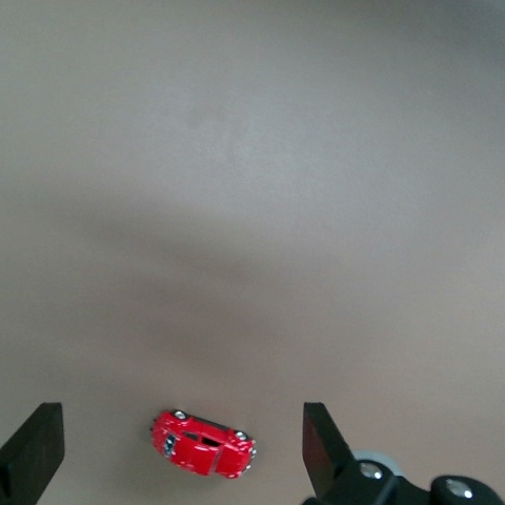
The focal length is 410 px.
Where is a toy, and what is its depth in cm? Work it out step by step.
Location: (200, 446)
Opposite edges: (150, 429), (249, 462)
Size in the image = sqrt((249 - 150)**2 + (462 - 429)**2) = 104 px
True size ~ 10.7 cm
Distance = focal length * true size / size in the image = 410 * 10.7 / 104 = 42.2 cm
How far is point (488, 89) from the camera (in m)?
0.368
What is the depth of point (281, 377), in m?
0.420
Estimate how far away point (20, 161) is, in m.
0.387
